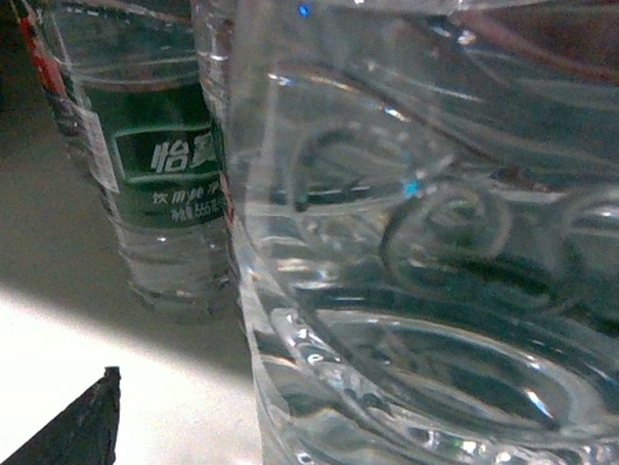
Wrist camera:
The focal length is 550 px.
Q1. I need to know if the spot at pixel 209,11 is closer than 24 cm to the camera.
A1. Yes

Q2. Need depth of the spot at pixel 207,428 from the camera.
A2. 20.7 cm

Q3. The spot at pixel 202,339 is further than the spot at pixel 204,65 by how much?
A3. 9.3 cm

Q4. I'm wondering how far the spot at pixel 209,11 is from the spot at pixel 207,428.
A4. 14.9 cm

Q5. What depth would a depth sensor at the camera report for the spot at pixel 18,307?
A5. 25.4 cm

